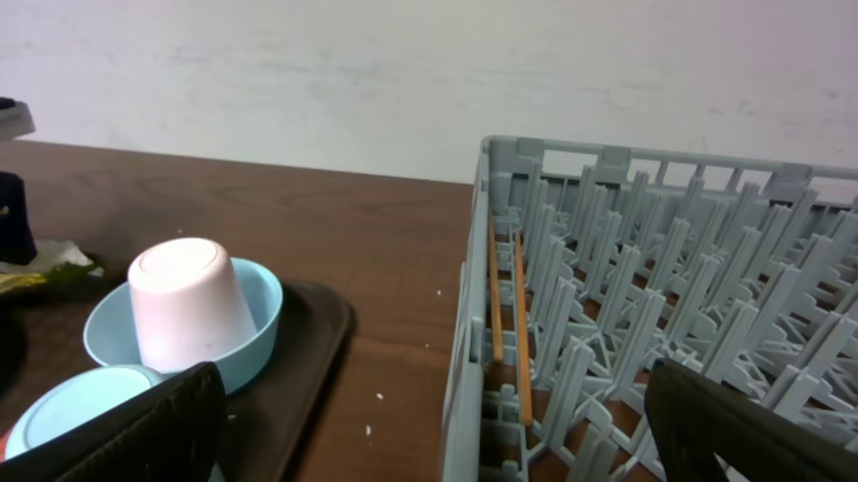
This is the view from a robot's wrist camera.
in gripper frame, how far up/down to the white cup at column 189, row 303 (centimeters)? down 6.6 centimeters
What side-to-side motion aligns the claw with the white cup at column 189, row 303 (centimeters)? left 13.6 centimeters
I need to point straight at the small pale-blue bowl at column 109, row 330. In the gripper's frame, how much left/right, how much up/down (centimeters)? left 20.4 centimeters and down 9.7 centimeters
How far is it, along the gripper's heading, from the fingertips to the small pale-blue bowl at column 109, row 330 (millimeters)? 154 millimeters
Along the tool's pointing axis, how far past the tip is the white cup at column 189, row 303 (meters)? 0.138 meters
